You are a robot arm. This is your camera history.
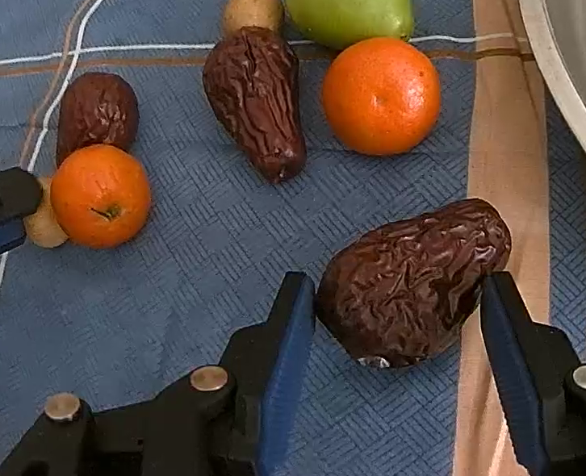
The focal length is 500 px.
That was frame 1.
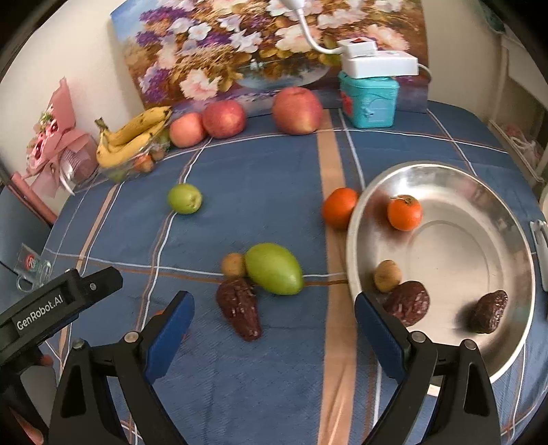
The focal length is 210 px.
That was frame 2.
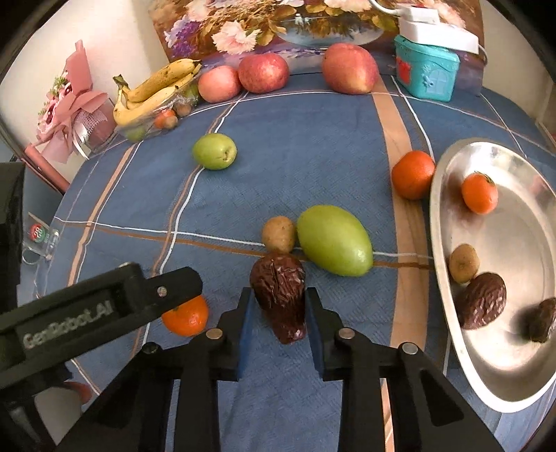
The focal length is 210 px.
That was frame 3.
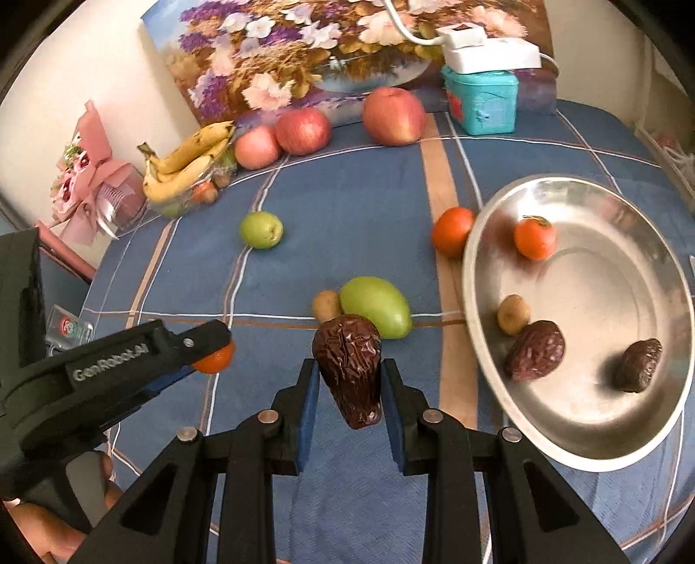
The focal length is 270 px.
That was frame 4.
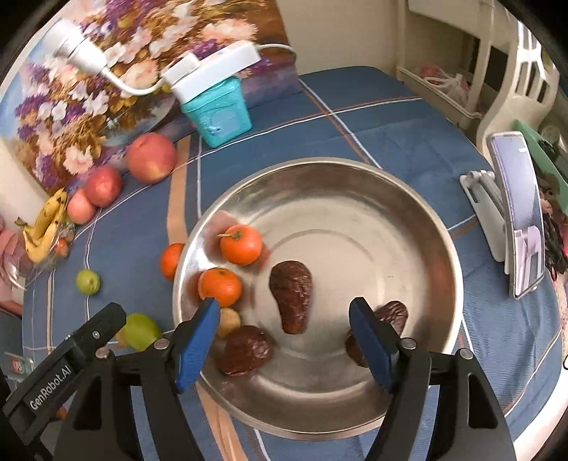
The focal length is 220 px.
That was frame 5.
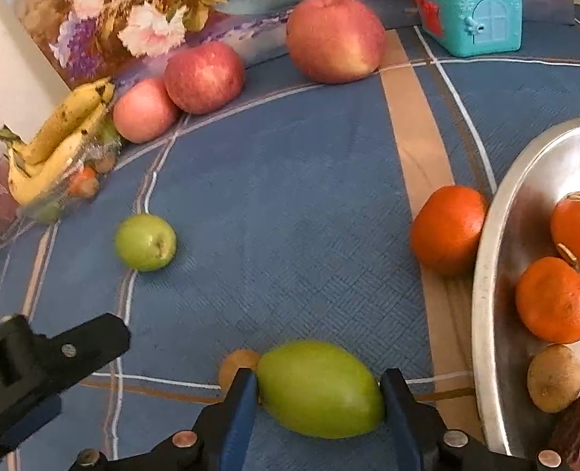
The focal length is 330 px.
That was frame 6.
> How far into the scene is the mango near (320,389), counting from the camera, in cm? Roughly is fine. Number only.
10
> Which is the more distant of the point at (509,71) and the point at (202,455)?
point at (509,71)
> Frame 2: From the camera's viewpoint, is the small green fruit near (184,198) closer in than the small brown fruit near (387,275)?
No.
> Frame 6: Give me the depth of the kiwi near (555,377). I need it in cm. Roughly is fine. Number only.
8
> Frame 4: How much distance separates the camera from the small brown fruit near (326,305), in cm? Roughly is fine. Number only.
19
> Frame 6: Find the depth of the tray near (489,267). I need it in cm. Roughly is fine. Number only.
10
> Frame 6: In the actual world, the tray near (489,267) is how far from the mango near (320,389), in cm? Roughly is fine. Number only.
7
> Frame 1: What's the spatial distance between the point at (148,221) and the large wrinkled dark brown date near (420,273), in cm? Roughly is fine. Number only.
10
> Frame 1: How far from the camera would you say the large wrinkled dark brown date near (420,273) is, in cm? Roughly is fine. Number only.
11
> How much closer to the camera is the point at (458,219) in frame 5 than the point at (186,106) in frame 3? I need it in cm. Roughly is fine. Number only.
11
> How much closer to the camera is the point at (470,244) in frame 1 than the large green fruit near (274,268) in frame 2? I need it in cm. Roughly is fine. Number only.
4
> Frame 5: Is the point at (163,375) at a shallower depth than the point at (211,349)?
Yes.
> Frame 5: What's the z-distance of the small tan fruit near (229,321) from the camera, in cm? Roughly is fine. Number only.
16
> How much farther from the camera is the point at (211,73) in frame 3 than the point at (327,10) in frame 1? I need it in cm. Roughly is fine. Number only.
10
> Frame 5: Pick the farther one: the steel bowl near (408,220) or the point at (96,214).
point at (96,214)
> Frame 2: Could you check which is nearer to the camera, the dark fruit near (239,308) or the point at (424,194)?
dark fruit near (239,308)
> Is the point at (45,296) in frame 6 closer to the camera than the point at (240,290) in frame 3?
No.
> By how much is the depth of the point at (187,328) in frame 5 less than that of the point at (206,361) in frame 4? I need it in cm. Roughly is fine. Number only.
5
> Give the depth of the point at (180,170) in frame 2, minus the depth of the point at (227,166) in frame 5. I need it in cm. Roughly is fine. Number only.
6
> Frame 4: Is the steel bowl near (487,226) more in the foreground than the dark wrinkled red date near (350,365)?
No.
